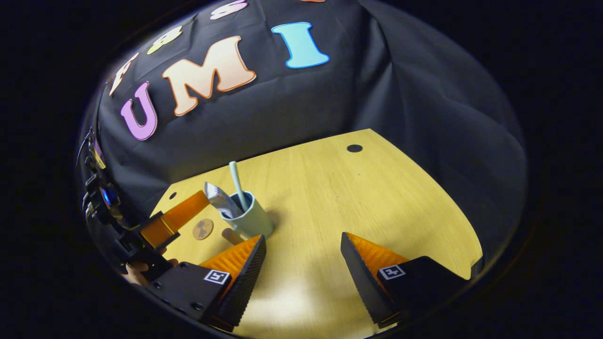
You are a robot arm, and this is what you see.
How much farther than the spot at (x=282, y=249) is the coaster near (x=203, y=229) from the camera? roughly 79 mm
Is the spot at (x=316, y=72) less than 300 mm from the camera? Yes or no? no
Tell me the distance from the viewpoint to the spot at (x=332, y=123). roughly 598 mm
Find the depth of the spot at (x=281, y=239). roughly 274 mm
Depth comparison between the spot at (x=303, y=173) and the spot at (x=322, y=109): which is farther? the spot at (x=322, y=109)
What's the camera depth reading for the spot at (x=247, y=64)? roughly 394 mm
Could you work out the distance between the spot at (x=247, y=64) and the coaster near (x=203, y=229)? roughly 646 mm
